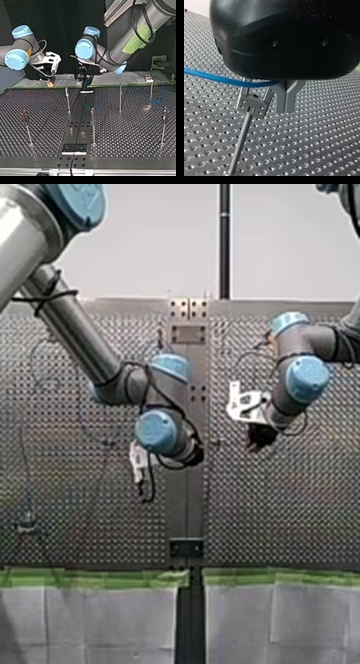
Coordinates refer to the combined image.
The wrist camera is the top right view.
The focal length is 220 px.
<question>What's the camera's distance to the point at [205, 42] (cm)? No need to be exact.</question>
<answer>63 centimetres</answer>
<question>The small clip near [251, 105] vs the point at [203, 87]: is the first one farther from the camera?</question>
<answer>no</answer>
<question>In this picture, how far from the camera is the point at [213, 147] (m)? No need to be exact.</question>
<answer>0.31 metres</answer>
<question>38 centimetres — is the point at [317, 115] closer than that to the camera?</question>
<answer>no</answer>
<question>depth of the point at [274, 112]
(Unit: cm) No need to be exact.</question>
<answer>43 centimetres</answer>
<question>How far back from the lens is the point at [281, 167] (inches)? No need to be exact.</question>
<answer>13 inches</answer>
